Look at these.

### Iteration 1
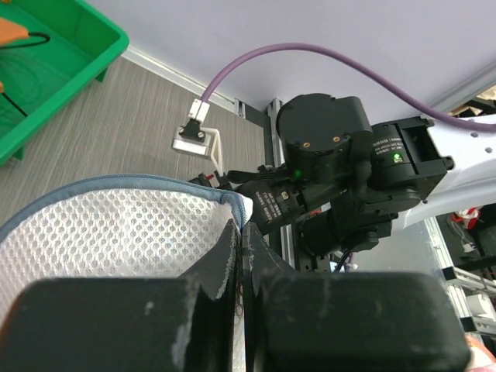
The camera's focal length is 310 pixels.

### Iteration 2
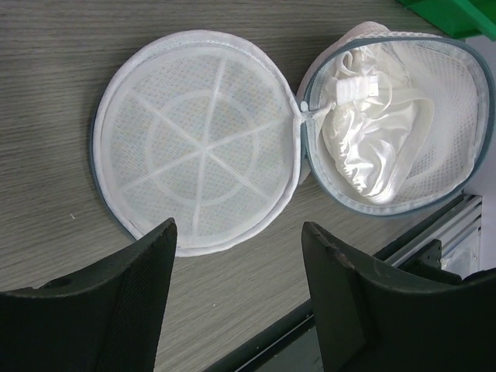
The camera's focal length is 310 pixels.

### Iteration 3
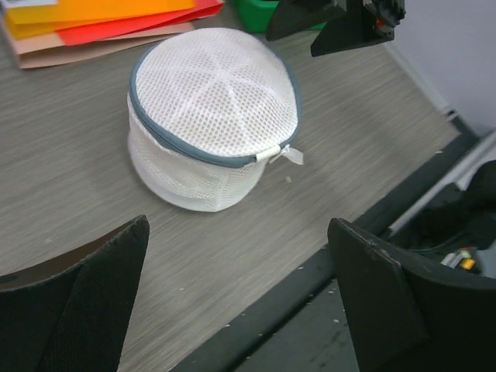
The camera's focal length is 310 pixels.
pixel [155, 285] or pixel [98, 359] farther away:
pixel [155, 285]
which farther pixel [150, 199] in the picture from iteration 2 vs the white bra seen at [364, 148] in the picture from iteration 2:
the white bra seen at [364, 148] in the picture from iteration 2
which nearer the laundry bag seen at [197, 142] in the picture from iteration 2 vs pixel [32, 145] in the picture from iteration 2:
pixel [32, 145] in the picture from iteration 2
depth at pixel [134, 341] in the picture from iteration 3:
29.5 centimeters
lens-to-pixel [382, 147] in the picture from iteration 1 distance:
27.2 centimeters
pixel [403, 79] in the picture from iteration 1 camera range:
61.0 centimeters
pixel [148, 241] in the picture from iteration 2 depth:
11.0 centimeters
